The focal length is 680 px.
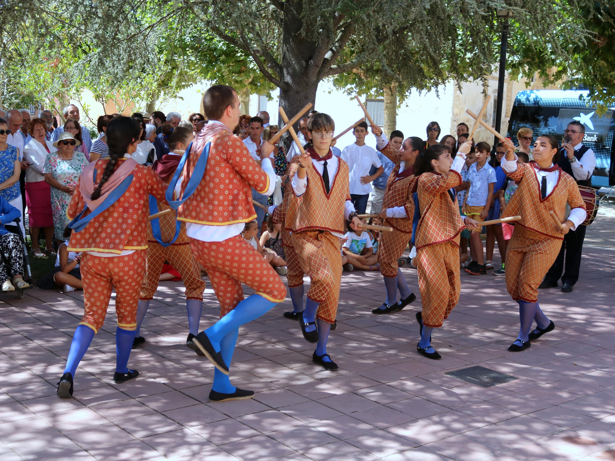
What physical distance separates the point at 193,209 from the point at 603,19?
853 cm

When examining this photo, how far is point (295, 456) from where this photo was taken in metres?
3.57

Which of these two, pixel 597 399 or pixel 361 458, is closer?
pixel 361 458

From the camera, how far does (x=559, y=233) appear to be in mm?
5591

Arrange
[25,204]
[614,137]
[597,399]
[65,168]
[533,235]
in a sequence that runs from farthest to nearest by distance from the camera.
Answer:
[614,137], [25,204], [65,168], [533,235], [597,399]

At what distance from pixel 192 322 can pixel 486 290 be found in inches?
158

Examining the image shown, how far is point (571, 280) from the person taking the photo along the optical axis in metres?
8.10

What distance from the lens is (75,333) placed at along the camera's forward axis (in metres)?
4.28

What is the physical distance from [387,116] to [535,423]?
1735 centimetres

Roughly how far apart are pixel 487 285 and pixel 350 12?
3.57m

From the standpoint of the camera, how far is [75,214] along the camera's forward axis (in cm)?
437

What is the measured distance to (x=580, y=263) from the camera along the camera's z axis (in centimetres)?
976

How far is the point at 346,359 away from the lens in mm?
5269

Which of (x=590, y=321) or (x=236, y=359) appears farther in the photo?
(x=590, y=321)

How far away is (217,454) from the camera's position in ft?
11.7

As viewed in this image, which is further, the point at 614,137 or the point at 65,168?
the point at 614,137

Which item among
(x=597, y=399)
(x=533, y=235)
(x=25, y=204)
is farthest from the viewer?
(x=25, y=204)

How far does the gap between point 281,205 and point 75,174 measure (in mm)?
3586

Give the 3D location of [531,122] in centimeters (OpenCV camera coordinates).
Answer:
(627, -303, 1915)

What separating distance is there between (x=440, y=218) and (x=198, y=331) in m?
2.16

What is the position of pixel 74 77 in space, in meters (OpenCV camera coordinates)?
(-3.25, -2.14, 9.43)

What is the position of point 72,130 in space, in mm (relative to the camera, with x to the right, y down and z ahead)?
(-3113, -1321, 8937)

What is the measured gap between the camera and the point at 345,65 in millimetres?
9967
